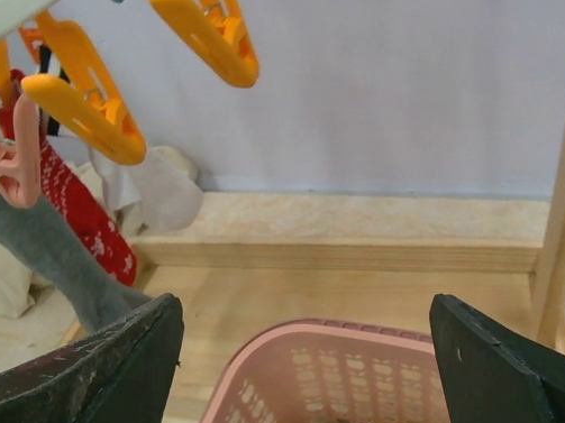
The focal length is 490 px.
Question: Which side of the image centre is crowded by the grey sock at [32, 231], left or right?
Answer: Left.

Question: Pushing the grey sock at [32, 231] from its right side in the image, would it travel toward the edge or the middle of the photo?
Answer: The edge.

